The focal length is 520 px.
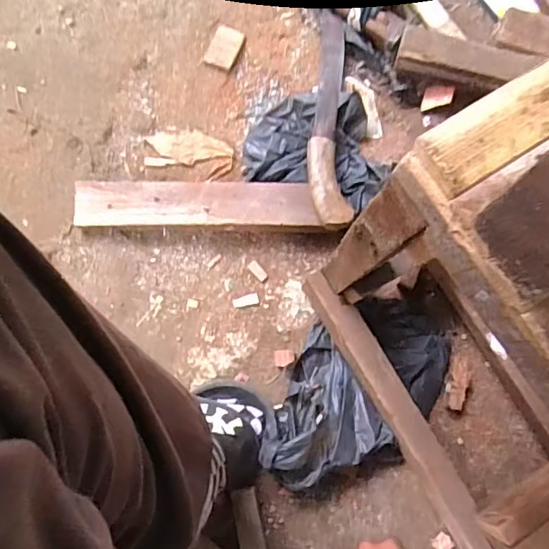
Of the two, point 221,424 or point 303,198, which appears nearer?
point 221,424

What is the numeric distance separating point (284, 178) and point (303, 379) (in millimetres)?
254

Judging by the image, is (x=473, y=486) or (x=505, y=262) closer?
(x=505, y=262)

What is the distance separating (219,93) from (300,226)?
239 millimetres

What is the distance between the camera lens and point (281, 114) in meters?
0.705

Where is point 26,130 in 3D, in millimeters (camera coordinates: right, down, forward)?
(-338, -196, 709)

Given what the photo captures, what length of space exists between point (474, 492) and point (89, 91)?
2.390ft

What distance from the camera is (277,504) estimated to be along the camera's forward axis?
0.623 metres

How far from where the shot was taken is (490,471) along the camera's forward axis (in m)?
0.641

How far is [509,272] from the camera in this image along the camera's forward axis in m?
0.253

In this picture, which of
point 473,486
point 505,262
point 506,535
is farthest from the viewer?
point 473,486

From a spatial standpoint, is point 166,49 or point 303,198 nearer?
point 303,198

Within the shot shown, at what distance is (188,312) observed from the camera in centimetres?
66.5

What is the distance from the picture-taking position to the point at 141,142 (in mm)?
714

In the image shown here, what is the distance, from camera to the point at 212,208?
65.0cm

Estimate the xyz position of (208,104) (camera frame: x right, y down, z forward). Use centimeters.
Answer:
(-9.2, -23.7, 72.8)

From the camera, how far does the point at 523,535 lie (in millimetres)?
510

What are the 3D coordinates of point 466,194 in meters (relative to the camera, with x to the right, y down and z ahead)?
(0.099, -0.041, 0.268)

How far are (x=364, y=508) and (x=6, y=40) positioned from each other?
80.0 centimetres

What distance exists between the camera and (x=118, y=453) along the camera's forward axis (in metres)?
0.239

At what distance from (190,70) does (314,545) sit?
0.643 metres

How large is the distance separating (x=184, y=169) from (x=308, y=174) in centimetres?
17.6

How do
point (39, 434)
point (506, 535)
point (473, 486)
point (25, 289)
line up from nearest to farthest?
point (39, 434)
point (25, 289)
point (506, 535)
point (473, 486)
